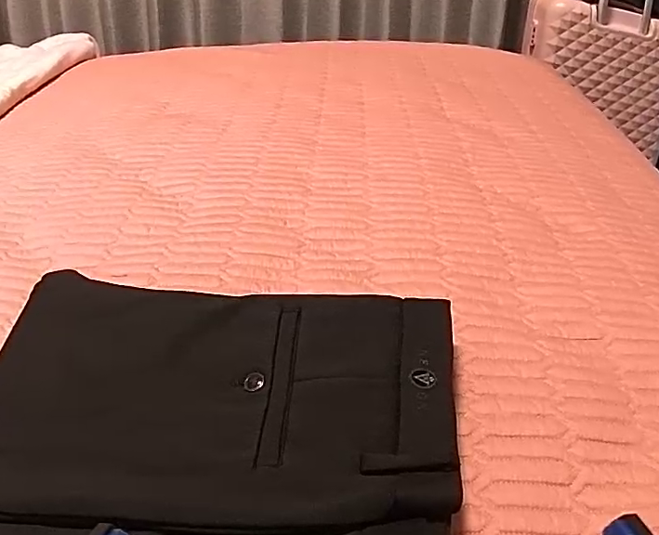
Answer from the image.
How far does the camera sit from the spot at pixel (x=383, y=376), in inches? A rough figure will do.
11 inches
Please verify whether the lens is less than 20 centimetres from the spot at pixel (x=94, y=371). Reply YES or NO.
NO
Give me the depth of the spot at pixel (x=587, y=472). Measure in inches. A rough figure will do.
10 inches
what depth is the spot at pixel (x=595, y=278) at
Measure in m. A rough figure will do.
0.39 metres
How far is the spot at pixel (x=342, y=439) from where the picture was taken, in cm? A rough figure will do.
26 centimetres
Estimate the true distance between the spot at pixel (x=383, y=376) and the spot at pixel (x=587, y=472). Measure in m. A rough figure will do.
0.12 metres
